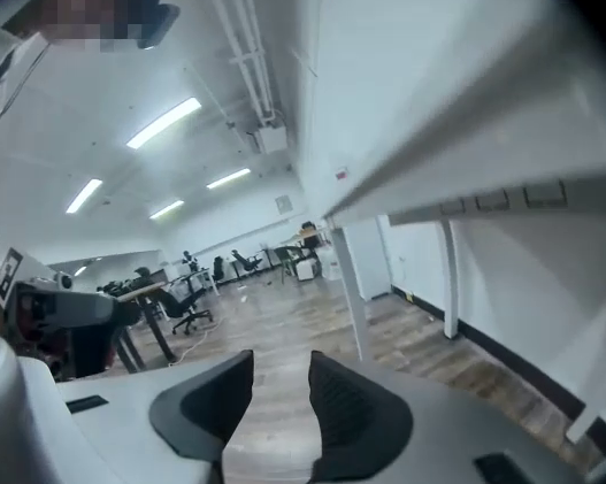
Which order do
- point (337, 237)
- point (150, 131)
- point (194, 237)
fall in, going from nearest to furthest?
point (337, 237) < point (150, 131) < point (194, 237)

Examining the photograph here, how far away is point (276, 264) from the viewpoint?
5.739 meters

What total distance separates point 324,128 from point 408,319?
2054mm

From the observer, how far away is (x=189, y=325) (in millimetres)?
2026

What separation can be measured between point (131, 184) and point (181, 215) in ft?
7.227

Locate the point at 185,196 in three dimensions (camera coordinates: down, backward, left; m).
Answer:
(-1.722, -5.176, 4.035)

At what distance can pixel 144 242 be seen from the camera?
4.504 meters

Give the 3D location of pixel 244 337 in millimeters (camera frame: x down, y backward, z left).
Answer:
(891, -1392, 539)

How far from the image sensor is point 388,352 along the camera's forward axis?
78.2 centimetres

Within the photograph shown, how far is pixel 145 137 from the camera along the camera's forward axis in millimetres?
1725

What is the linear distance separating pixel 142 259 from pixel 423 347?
298.70 inches

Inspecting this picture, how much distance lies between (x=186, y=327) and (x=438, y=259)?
8.850 ft

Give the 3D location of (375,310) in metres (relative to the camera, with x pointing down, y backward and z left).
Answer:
(0.534, -1.263, -0.588)

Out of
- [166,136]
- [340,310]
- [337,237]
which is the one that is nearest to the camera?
[337,237]

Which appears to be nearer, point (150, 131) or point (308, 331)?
point (308, 331)

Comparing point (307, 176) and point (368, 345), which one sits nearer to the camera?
point (368, 345)

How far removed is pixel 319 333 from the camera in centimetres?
117.8

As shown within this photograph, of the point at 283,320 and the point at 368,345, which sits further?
the point at 283,320

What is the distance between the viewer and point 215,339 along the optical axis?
1.463m

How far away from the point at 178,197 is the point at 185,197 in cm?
29.5

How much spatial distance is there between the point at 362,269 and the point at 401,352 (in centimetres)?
81.5

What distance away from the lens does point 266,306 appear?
2158 millimetres

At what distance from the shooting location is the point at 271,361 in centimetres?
96.7
